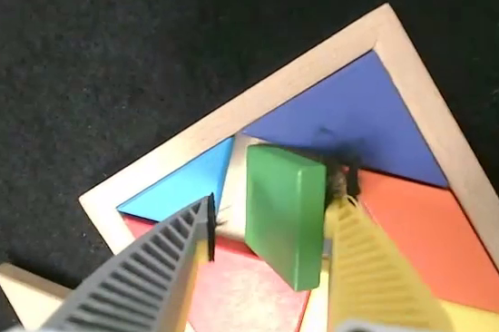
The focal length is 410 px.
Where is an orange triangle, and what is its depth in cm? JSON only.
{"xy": [425, 234], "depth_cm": 13.3}
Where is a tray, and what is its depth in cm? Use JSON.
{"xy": [425, 108], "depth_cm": 12.6}
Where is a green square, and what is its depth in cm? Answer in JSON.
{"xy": [284, 211], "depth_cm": 11.3}
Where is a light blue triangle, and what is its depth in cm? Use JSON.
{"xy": [181, 189], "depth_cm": 14.3}
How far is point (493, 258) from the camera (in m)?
0.13
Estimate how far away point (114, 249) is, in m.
0.15
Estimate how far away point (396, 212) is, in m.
0.13
